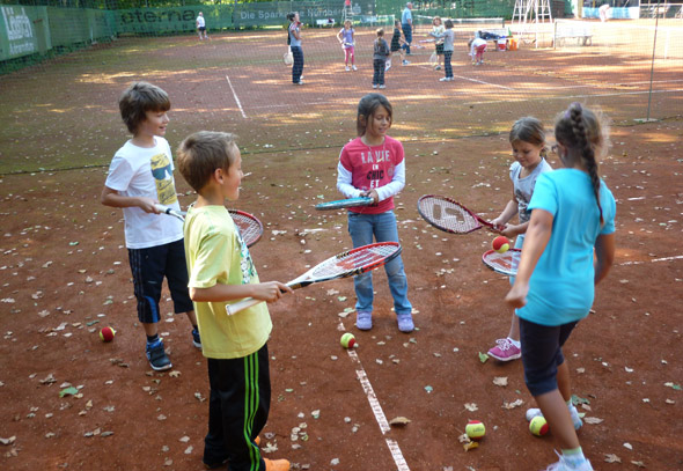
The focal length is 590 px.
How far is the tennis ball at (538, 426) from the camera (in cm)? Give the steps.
Endpoints: (538, 415), (538, 437)
True span ≈ 13.3 cm
Apparent span = 437 - 415 = 22 px
Distance from the camera = focal length * true span / apparent span = 590 * 13.3 / 22 = 356.7 cm
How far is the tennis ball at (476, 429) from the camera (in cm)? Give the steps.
Endpoints: (464, 430), (486, 430)
True span ≈ 13.1 cm
Apparent span = 486 - 464 = 22 px
Distance from the camera = focal length * true span / apparent span = 590 * 13.1 / 22 = 351.3 cm
